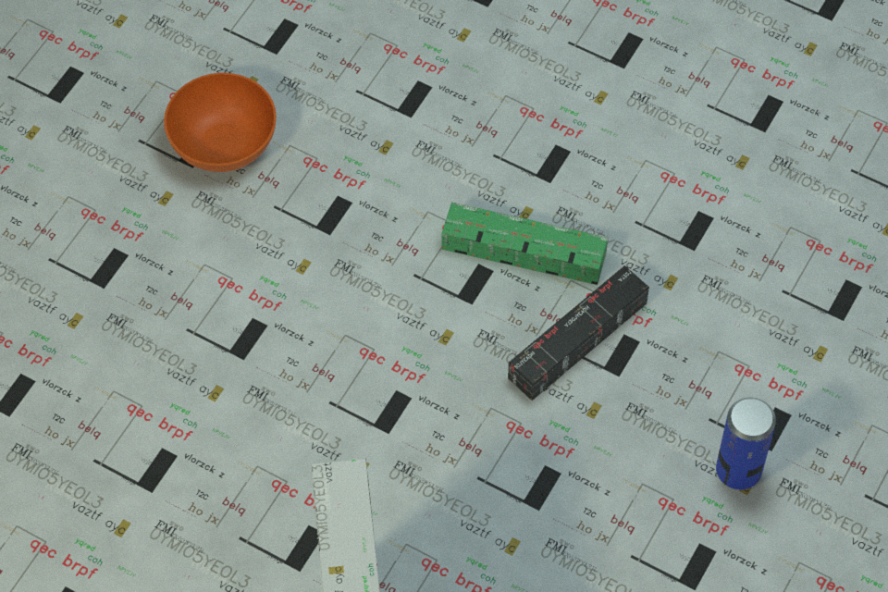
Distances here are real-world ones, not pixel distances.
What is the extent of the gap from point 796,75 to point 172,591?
1.02 m

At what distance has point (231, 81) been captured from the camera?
9.412ft

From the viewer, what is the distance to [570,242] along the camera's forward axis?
9.044ft

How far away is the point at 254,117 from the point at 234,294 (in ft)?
0.80

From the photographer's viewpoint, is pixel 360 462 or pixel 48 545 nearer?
pixel 360 462

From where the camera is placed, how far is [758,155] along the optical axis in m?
2.86

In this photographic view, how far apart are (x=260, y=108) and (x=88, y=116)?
0.717 ft

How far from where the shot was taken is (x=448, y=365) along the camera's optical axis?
2.72m

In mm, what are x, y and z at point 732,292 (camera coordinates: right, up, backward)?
(343, 4, -2766)

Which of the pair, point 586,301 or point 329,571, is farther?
point 586,301

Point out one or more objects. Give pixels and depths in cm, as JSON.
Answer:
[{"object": "box", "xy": [524, 243], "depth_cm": 275.6}, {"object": "bowl", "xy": [220, 121], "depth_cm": 288.5}]

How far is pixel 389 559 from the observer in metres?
2.60

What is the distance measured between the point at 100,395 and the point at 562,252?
568mm

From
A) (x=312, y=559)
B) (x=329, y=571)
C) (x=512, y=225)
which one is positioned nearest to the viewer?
(x=329, y=571)

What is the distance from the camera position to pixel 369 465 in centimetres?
265.3

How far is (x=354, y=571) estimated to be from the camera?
88.60 inches

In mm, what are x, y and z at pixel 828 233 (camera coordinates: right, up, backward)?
(465, 75, -2806)

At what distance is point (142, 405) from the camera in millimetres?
2693
